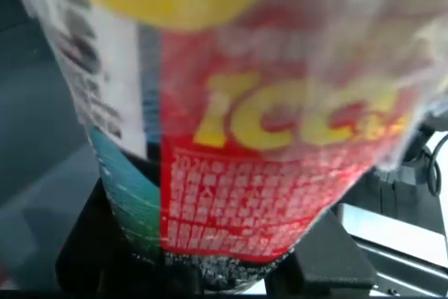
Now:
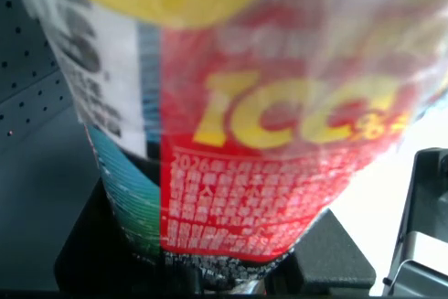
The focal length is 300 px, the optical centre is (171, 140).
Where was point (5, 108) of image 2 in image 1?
out of view
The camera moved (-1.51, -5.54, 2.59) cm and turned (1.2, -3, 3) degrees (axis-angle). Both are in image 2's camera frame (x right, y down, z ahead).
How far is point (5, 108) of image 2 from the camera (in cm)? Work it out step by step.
In image 1: out of view, so can't triangulate
Depth ~ 30.7 cm
